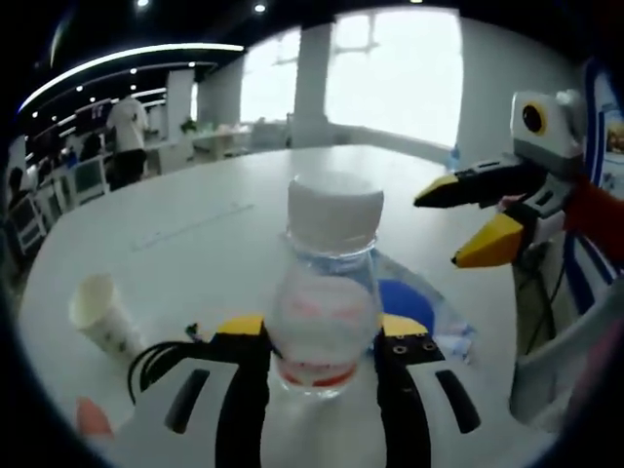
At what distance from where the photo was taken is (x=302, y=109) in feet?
9.07

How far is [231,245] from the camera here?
31.9 cm

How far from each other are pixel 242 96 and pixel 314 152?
3792 mm

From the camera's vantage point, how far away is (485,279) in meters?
0.27

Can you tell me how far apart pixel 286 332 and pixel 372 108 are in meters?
2.62

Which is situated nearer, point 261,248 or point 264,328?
point 264,328

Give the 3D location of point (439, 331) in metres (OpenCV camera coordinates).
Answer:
(0.133, 0.115, 0.184)

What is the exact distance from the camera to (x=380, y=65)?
5.933 feet

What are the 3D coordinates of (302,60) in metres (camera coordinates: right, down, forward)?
(-0.269, -2.590, 2.404)

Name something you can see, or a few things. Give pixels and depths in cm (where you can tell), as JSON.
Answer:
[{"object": "white table", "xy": [195, 224], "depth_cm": 36.5}, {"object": "clear bottle", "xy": [326, 302]}, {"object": "black cable", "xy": [157, 350]}, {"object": "small paper cup", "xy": [101, 322]}]

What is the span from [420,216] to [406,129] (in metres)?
1.97

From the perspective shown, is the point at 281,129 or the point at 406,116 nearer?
the point at 406,116

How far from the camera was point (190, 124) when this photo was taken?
2.60 meters

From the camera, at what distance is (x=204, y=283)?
0.780 ft

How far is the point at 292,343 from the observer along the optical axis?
0.08 m

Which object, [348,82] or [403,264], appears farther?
[348,82]

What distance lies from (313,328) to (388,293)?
0.18 m

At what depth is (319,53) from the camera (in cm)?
218.8
